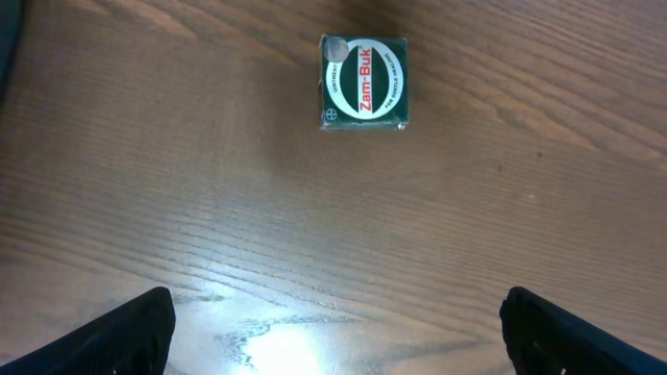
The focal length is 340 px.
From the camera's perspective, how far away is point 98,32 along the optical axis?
237mm

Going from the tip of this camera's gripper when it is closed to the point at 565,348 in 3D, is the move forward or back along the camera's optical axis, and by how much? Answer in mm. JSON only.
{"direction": "back", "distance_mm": 27}

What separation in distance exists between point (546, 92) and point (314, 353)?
29.1 cm

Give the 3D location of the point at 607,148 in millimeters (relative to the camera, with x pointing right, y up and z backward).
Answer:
(239, 36, -296)

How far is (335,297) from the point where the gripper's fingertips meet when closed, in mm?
181

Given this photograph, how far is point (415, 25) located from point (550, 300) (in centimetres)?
26.2

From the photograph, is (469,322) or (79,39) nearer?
(79,39)

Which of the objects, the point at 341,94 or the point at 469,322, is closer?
the point at 341,94

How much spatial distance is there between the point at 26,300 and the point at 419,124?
0.32 m

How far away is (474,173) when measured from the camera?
0.28 m

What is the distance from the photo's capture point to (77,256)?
0.24 metres

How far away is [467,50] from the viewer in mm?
275

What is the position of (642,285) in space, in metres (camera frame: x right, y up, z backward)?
(0.280, -0.089, -0.307)

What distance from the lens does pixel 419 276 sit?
0.28 meters

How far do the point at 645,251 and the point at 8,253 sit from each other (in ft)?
1.70

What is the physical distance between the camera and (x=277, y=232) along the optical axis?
0.854 ft

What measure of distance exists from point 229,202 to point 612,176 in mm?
329

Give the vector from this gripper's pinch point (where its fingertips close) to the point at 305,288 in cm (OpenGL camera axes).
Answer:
(-2.3, -4.4, -17.0)

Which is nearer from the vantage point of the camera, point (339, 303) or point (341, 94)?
point (341, 94)

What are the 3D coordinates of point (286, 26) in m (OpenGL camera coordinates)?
(-0.038, 0.123, -0.255)

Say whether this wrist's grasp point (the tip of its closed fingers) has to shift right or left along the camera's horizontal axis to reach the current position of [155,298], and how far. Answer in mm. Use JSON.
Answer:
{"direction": "left", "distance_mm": 47}

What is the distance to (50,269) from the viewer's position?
23.9 centimetres

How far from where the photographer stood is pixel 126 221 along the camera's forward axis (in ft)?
0.80

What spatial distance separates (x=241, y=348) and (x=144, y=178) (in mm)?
148

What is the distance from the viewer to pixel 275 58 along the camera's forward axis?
255 millimetres
